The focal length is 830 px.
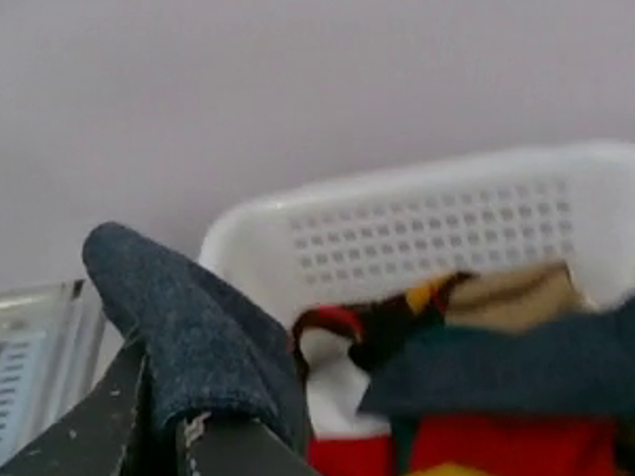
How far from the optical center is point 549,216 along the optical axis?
0.506 meters

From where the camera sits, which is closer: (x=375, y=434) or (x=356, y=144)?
(x=375, y=434)

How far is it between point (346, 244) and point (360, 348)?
0.068 metres

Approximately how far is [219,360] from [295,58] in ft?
1.426

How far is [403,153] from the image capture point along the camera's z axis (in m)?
0.583

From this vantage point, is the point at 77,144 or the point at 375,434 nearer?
the point at 375,434

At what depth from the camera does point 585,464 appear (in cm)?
38.8

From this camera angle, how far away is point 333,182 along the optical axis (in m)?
0.517

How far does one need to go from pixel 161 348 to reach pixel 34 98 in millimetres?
474

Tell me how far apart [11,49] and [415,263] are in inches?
11.70

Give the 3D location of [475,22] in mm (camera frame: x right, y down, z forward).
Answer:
(93, -130, 516)

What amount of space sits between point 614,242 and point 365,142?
170mm

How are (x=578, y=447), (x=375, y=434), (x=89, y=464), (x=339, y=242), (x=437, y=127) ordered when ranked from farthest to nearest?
1. (x=437, y=127)
2. (x=339, y=242)
3. (x=375, y=434)
4. (x=578, y=447)
5. (x=89, y=464)

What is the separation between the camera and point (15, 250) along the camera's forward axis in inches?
25.53

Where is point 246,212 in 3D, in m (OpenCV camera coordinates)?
(-0.045, -0.016, 0.518)

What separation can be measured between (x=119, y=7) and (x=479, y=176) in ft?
0.793

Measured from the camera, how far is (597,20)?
0.517 metres

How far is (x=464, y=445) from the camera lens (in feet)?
1.338

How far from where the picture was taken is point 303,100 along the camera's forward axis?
554 mm

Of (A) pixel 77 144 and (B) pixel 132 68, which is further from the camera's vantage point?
(A) pixel 77 144

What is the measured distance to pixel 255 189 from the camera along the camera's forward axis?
605 millimetres

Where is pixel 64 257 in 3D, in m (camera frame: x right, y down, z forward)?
(-0.205, 0.016, 0.653)

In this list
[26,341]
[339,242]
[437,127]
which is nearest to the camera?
[339,242]
